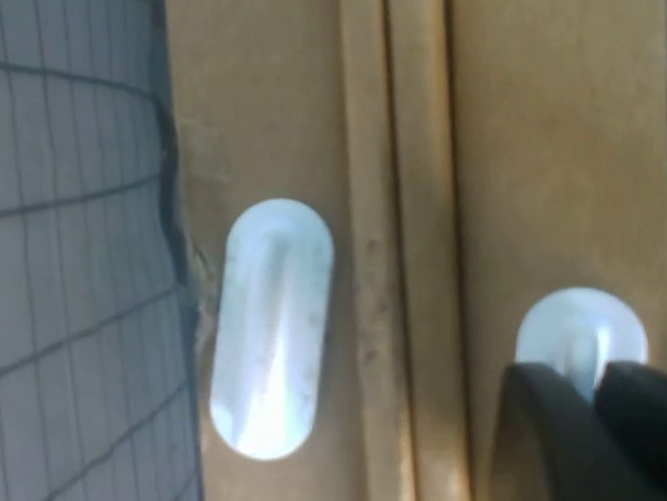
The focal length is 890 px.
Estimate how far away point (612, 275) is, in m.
0.123
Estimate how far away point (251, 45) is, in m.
0.132
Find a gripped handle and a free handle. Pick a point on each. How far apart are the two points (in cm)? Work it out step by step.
Gripped handle: pixel (577, 333), depth: about 12.2 cm
Free handle: pixel (275, 327), depth: about 13.2 cm
Difference in the image plane: about 4.0 cm
Depth difference = 13.2 - 12.2 = 1.0 cm
Total distance = sqrt(difference in the image plane^2 + depth difference^2) = sqrt(4.0^2 + 1.0^2) = 4.1 cm
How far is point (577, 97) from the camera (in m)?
0.122
